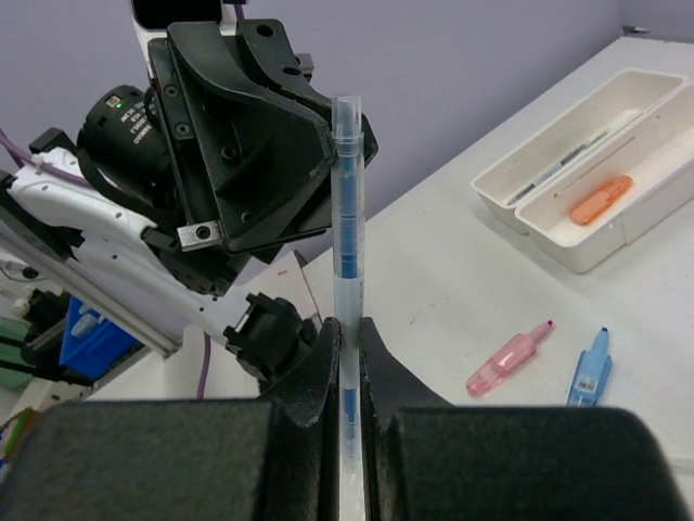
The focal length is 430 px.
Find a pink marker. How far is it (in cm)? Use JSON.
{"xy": [522, 346], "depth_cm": 44.6}
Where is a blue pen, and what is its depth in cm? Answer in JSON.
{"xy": [593, 366], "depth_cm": 39.5}
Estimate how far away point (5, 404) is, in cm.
229.0
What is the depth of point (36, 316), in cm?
129.5
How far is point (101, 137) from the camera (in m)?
0.24
